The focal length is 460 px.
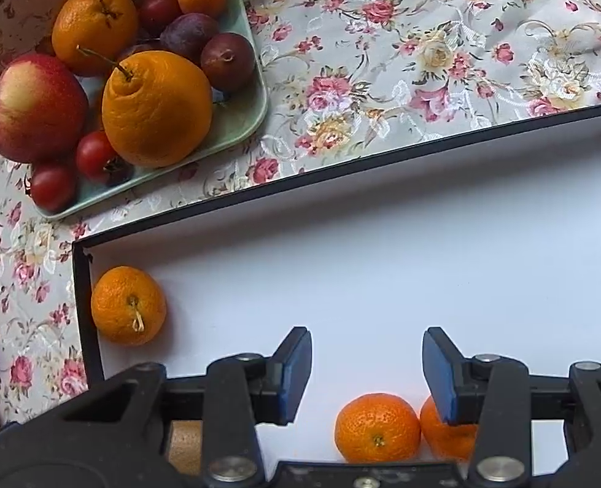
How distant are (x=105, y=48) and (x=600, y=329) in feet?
1.15

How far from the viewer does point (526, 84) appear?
0.807 feet

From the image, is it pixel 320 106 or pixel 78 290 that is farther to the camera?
pixel 320 106

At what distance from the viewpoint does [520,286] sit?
22.2cm

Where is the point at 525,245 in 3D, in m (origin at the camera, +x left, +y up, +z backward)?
(-0.120, -0.002, -0.225)

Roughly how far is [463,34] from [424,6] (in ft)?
0.12

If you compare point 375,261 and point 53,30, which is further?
point 53,30

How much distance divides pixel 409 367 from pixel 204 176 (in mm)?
164

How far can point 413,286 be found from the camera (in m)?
0.23

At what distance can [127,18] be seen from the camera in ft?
0.89

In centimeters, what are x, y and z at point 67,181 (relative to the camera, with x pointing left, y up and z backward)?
(15.8, 4.0, -27.8)

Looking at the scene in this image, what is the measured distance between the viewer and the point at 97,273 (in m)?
0.25

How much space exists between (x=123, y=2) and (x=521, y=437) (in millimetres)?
324

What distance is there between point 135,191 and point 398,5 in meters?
0.22

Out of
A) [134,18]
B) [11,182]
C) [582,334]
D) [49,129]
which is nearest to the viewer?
[582,334]

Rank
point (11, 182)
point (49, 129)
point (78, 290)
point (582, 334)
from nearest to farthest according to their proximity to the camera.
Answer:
1. point (582, 334)
2. point (78, 290)
3. point (49, 129)
4. point (11, 182)

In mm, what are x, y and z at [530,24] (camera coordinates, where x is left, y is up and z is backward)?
(-149, 147, -251)

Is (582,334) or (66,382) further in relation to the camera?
(66,382)

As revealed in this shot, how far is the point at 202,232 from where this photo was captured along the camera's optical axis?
256 mm

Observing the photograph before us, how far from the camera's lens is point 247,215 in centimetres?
24.9

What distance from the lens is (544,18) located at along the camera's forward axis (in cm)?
24.5

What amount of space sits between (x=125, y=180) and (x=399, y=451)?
0.23 m

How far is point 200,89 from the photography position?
245 mm
